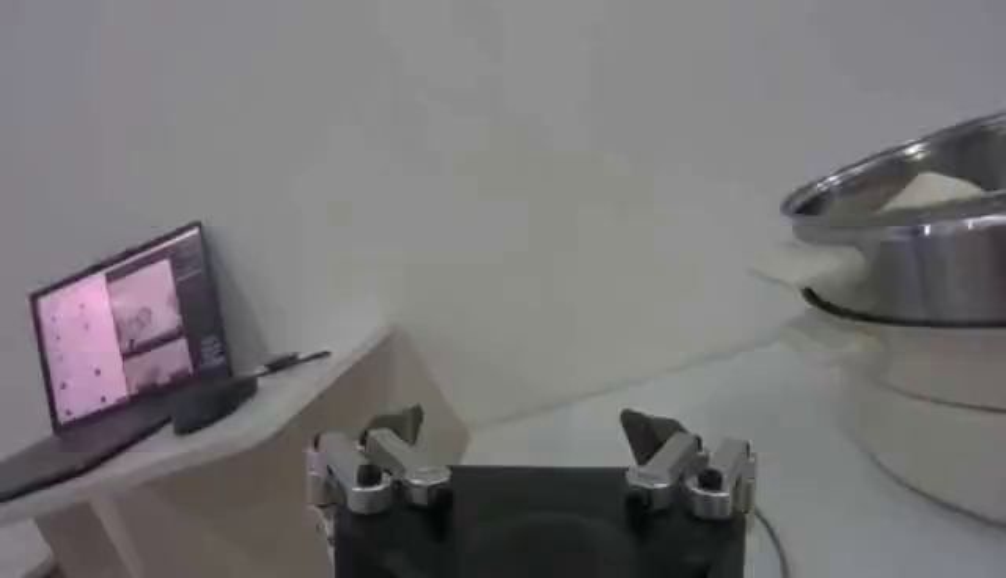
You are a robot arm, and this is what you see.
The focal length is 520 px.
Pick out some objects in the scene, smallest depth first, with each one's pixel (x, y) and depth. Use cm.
- silver metal steamer pot: [947, 264], 28.1 cm
- white electric cooker: [895, 255], 30.2 cm
- white food piece: [926, 189], 41.6 cm
- black pen: [283, 362], 70.7 cm
- black laptop: [115, 338], 82.8 cm

